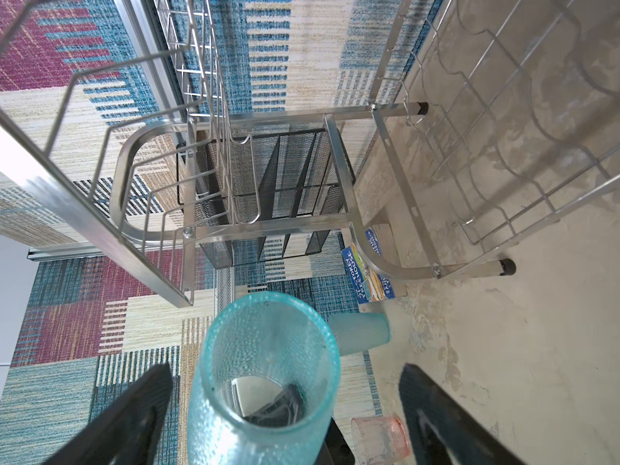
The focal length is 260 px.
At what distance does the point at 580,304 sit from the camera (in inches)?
9.28

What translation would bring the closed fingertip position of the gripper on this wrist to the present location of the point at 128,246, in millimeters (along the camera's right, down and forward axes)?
(-78, -43, 25)

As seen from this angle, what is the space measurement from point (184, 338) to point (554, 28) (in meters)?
0.84

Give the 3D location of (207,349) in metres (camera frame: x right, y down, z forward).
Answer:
(-0.045, 0.048, 0.111)

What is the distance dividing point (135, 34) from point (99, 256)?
0.70 meters

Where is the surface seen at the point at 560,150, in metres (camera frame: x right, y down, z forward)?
(0.206, -0.064, 0.239)

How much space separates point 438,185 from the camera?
0.38 meters

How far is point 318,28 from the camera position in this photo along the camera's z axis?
1.224 feet

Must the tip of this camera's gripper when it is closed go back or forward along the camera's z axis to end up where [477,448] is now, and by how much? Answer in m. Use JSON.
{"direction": "back", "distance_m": 0.031}

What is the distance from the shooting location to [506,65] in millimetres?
274

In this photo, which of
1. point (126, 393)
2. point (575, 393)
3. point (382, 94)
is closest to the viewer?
point (126, 393)

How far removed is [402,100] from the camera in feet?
1.46

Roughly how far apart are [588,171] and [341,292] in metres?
0.66

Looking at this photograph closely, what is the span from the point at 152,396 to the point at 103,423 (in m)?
0.02

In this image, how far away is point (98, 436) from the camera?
0.187 ft

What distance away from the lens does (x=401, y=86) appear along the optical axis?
1.459ft

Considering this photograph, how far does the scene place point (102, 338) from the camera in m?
0.67

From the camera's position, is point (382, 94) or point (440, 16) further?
point (382, 94)

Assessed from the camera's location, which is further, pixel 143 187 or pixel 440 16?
pixel 143 187

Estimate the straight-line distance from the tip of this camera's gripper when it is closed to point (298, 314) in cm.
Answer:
3.6

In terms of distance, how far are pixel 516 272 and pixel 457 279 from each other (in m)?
0.08

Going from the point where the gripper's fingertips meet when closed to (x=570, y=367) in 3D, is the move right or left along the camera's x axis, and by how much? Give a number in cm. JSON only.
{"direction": "right", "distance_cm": 23.1}

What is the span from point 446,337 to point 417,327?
0.07 m

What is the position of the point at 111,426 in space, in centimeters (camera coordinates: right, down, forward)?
(-4.9, 4.5, 6.0)

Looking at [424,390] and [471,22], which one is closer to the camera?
[424,390]

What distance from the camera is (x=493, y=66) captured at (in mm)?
286

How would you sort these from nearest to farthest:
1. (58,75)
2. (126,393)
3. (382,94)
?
(126,393)
(58,75)
(382,94)
